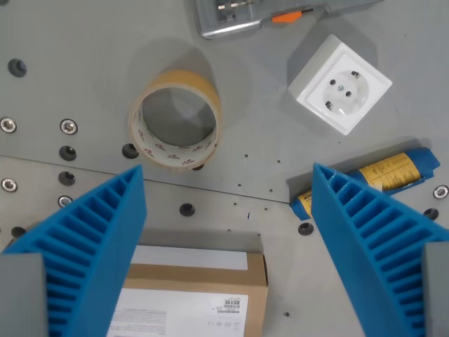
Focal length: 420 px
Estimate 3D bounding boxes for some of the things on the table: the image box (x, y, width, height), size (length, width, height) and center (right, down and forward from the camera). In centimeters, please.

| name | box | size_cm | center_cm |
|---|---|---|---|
| white power socket | [288, 34, 104, 101] | [6.2, 6.0, 5.2] | [10.3, -7.9, 39.6] |
| tan tape roll | [128, 70, 94, 99] | [8.5, 8.3, 5.1] | [-4.5, -5.0, 41.1] |

